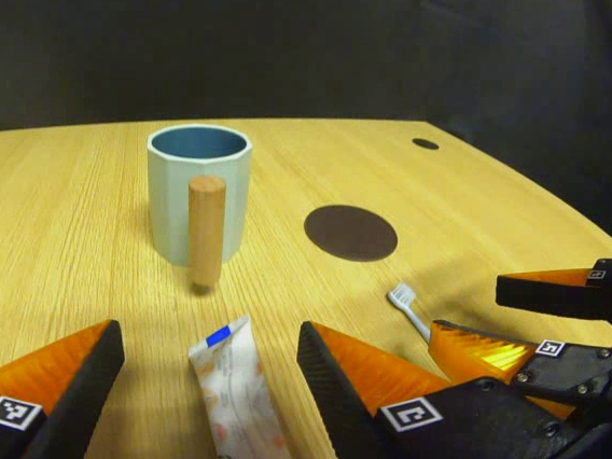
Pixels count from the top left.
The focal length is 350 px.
**Question:** From where this photo was taken, how far away is the wooden peg handle at (197, 190)?
**Answer:** 20.6 centimetres

**Question:** Depth estimate for the spot at pixel (470, 357), please.
**Answer:** 13.5 centimetres

**Question:** How far does the camera sit from the spot at pixel (303, 204)?
**Answer:** 41.2 centimetres

**Question:** depth check: the spot at pixel (389, 335) vs the spot at pixel (367, 196), which is farther
**Answer:** The spot at pixel (367, 196)

**Question:** What's the extra depth of the spot at pixel (374, 222) beyond the spot at pixel (311, 422)?
**Answer:** 21.2 centimetres

**Question:** What's the range from the camera to the spot at pixel (331, 277)?
**Answer:** 31.9 centimetres

**Question:** Tell me the distance between the spot at pixel (367, 196) and the wooden peg handle at (197, 190).
**Answer:** 29.9 centimetres

